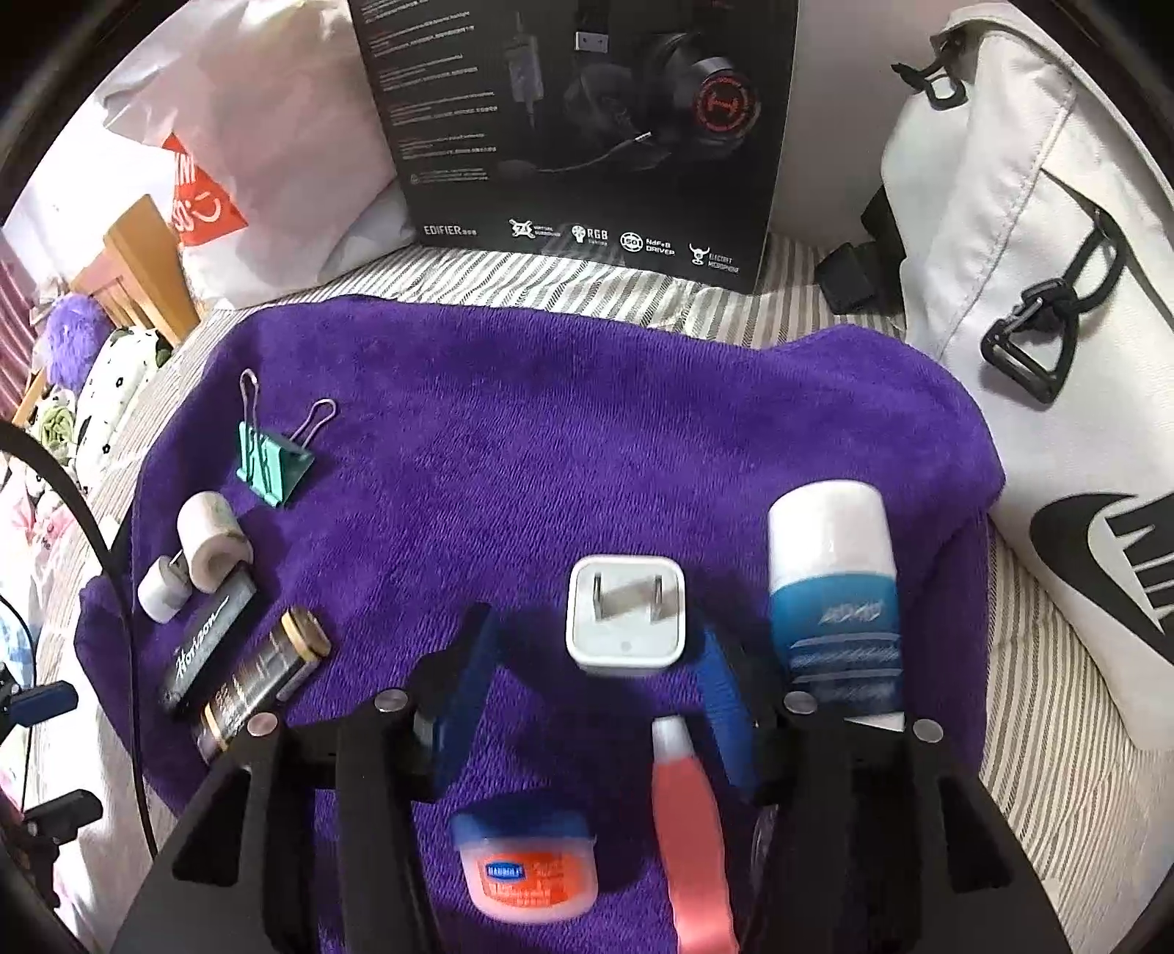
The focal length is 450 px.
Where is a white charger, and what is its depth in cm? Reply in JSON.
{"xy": [625, 604], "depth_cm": 10.2}
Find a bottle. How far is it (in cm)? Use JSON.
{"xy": [833, 571], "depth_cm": 9.5}
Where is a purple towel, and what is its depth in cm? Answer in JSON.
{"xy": [491, 448], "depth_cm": 15.9}
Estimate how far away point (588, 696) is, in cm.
11.8
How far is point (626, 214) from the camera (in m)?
0.19
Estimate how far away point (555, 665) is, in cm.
12.3
